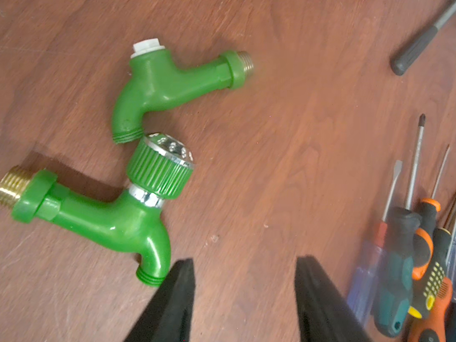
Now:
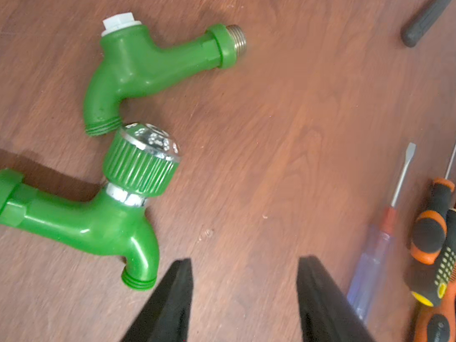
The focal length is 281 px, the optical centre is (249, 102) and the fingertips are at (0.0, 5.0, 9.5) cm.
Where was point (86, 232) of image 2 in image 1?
[110, 229]
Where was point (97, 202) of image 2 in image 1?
[120, 202]
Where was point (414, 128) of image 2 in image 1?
[403, 149]
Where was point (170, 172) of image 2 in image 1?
[185, 177]
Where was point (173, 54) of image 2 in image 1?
[191, 75]
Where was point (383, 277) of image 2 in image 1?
[376, 290]
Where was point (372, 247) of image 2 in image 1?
[366, 260]
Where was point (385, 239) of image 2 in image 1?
[378, 252]
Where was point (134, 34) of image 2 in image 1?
[159, 57]
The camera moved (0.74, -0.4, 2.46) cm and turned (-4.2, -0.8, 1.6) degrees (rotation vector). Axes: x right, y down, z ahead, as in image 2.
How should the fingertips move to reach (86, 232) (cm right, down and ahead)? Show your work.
In image 1: (110, 229)
Lens distortion: small
Without the rotation = (110, 229) rotated by (4.2, 0.8, -1.6) degrees = (122, 208)
Parallax in x = 122 - 86 = 36 px
Pixels from centre = 122 - 249 = -127 px
Depth = (focal length × move right - pixels from centre × move ahead) / parallax = (281 × 0.74 - (-127) × 2.46) / 36 = (207.94 - (-312.42)) / 36 = 520.36 / 36 = 14.5 cm
Right of the camera ≈ -8.4 cm
Down from the camera ≈ 6.2 cm
Offset = (right, down, depth) - fingertips = (-8.4, 6.2, 14.5) - (0.0, 5.0, 9.5) = (-8.4, 1.2, 5.0) cm
Between the fingers? no
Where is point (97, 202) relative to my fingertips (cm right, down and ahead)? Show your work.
In image 1: (120, 202)
Lens distortion: small
Without the rotation = (120, 202) rotated by (4.2, 0.8, -1.6) degrees = (130, 182)
Parallax in x = 130 - 97 = 33 px
Pixels from centre = 130 - 249 = -119 px
Depth = (focal length × move right - pixels from centre × move ahead) / parallax = (281 × 0.74 - (-119) × 2.46) / 33 = (207.94 - (-292.74)) / 33 = 500.68 / 33 = 15.2 cm
Right of the camera ≈ -8.2 cm
Down from the camera ≈ 5.1 cm
Offset = (right, down, depth) - fingertips = (-8.2, 5.1, 15.2) - (0.0, 5.0, 9.5) = (-8.2, 0.1, 5.7) cm
Between the fingers? no
